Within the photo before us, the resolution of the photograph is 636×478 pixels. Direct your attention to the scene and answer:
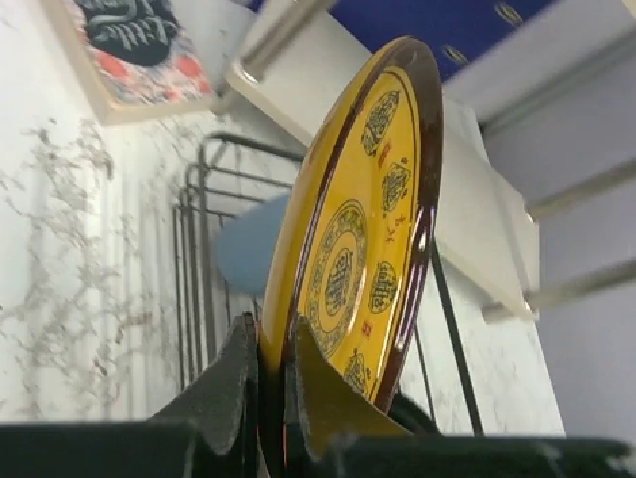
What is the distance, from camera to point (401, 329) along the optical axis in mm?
235

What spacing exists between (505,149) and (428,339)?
467 millimetres

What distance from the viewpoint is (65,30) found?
1.502 feet

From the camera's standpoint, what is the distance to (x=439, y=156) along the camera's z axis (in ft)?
0.73

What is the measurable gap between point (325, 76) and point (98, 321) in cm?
36.3

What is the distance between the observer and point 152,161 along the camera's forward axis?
48.8 centimetres

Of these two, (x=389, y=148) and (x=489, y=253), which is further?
(x=489, y=253)

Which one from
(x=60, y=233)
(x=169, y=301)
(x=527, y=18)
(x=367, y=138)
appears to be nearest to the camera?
(x=367, y=138)

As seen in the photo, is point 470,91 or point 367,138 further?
point 470,91

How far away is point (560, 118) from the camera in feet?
2.96

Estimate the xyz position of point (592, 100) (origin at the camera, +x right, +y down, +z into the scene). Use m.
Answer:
(0.429, -0.216, 0.868)

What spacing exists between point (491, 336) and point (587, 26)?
18.81 inches

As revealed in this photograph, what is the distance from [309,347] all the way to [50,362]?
324 millimetres

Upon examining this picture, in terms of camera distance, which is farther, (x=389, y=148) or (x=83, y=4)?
(x=83, y=4)

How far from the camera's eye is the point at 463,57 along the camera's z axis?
70.7 centimetres

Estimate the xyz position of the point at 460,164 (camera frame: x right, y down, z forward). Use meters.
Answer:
(0.189, -0.098, 0.725)

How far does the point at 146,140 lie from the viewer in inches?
19.41

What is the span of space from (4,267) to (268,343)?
13.33 inches

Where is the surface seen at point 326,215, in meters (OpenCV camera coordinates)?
(0.003, -0.007, 0.166)

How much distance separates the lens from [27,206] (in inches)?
15.67

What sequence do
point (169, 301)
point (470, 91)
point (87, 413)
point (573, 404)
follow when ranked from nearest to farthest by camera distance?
point (87, 413) → point (169, 301) → point (573, 404) → point (470, 91)

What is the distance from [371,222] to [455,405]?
0.50m

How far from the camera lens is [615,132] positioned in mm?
833
